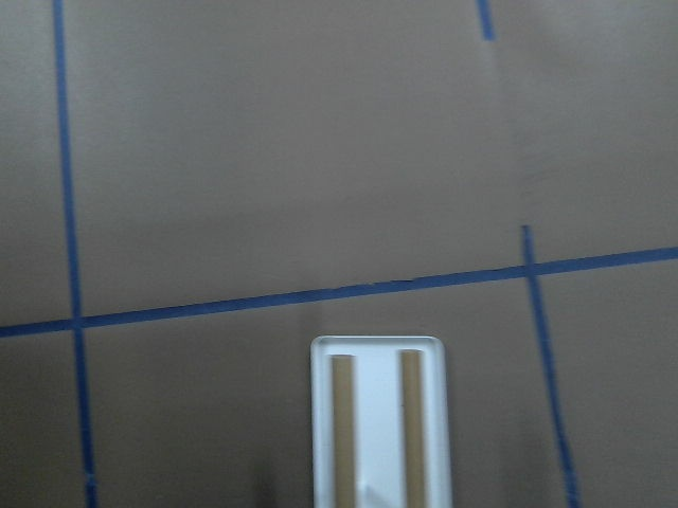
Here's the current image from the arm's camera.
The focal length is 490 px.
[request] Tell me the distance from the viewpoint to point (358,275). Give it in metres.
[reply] 0.427 m, roughly.
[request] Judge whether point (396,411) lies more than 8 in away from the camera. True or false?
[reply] true
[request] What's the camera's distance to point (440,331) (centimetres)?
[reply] I'd estimate 41.5 cm.
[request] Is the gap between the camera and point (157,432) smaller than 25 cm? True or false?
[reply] false
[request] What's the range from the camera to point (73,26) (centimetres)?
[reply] About 47.9 cm.
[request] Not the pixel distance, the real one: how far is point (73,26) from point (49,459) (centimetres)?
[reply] 40.8 cm
